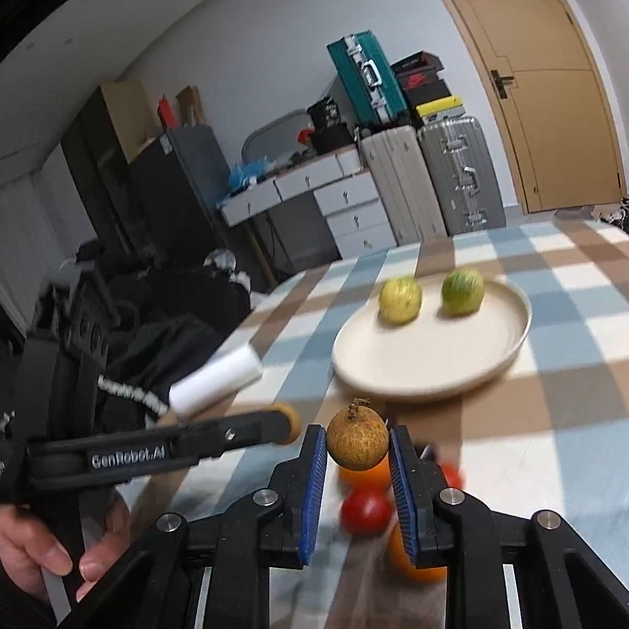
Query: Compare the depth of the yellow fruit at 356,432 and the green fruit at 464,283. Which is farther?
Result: The green fruit
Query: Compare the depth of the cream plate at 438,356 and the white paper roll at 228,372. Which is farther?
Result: The white paper roll
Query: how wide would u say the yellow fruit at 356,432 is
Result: 2.4cm
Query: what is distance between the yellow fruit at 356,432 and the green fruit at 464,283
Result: 24.1cm
